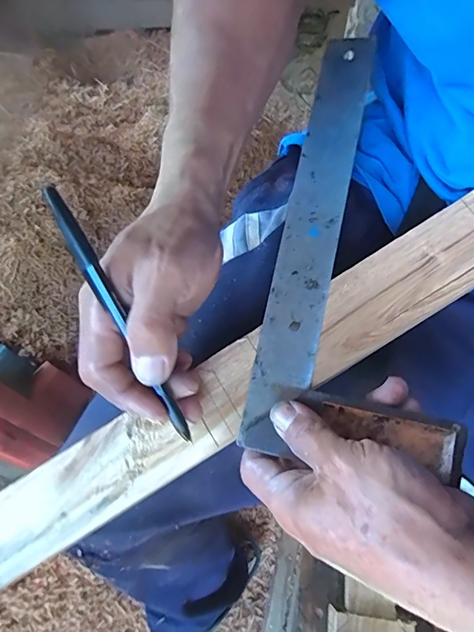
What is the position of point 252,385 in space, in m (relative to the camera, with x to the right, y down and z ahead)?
(0.010, 0.043, 0.256)

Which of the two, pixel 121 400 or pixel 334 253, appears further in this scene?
pixel 334 253

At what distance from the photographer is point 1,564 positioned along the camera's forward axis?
256mm

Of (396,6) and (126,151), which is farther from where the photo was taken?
(126,151)

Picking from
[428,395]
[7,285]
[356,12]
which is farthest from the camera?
[356,12]

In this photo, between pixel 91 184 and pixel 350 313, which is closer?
pixel 350 313

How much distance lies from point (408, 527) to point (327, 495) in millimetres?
34

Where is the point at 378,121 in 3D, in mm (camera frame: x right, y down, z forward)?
(113, -155, 332)

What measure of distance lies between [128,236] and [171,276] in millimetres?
34

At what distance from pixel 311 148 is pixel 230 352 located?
0.504ft

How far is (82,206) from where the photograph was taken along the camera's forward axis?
2.152 feet

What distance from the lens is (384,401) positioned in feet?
0.788

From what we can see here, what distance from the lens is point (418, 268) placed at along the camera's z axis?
259 millimetres

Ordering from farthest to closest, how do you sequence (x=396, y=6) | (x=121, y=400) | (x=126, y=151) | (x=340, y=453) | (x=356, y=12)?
(x=126, y=151) → (x=356, y=12) → (x=396, y=6) → (x=121, y=400) → (x=340, y=453)

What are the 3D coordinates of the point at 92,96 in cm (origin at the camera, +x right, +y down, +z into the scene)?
(-33.8, -51.5, 98.0)

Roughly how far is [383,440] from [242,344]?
0.099m

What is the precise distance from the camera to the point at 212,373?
0.864 ft

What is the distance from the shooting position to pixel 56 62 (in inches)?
42.91

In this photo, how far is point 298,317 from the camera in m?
0.262

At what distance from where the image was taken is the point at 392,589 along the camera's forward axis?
165 millimetres

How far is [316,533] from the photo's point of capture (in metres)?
0.184

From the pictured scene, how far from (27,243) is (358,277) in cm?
49.5

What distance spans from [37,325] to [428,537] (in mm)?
539
